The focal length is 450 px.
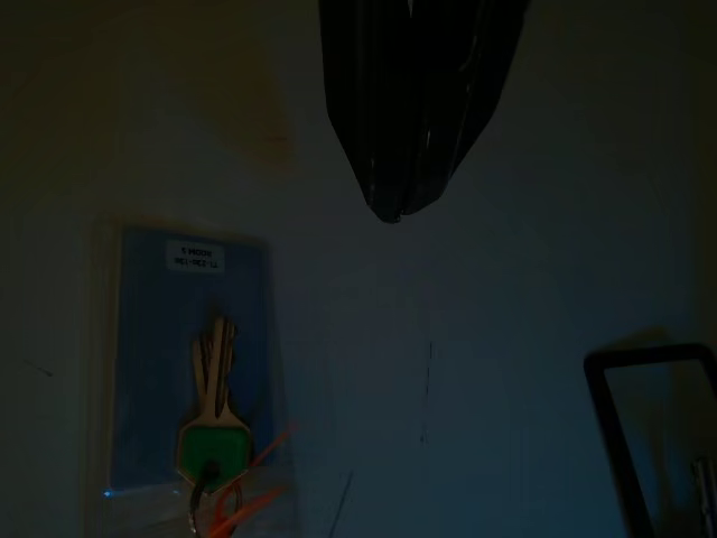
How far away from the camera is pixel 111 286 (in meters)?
0.150

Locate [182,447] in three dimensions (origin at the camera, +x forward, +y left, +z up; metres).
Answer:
(0.139, 0.055, -0.054)

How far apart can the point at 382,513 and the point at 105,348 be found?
11.1 cm

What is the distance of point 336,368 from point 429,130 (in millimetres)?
118

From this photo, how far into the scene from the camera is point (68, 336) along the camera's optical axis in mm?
140

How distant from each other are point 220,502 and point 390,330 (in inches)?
3.44

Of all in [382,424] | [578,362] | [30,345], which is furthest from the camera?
[578,362]

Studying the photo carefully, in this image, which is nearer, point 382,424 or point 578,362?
point 382,424

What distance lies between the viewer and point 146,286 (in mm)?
155

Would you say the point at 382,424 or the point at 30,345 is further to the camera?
the point at 382,424

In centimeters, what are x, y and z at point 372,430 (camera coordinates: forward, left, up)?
(17.3, -0.4, -6.0)

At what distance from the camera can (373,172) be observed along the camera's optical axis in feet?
0.271

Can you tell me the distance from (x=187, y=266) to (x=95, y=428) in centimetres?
5.9

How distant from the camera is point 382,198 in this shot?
0.292 ft

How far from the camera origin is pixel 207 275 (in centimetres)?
16.5

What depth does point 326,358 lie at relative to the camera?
0.173 metres

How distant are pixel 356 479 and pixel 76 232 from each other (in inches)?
5.05

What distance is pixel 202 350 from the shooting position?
0.511 feet

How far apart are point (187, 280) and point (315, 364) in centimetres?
5.5

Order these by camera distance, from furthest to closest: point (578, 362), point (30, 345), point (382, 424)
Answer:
point (578, 362) > point (382, 424) > point (30, 345)

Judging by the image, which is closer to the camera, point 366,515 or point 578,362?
point 366,515

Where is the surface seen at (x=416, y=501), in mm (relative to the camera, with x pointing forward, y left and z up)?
(172, -20, -86)

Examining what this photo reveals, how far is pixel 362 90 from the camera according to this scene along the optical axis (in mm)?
71
